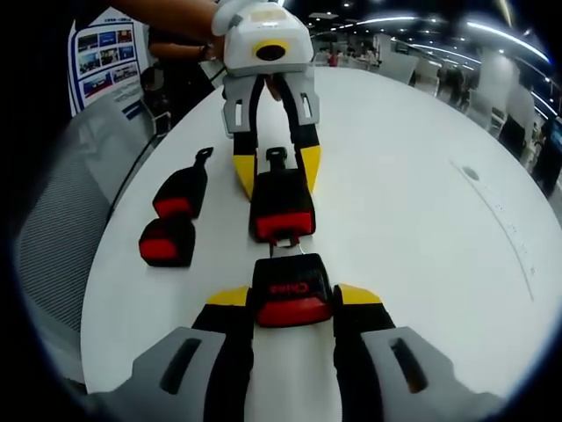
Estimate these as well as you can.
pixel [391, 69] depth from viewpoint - 43 in
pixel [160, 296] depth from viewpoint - 5 in
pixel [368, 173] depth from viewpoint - 9 in
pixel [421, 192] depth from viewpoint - 8 in
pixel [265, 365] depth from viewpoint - 4 in
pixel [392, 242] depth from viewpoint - 6 in
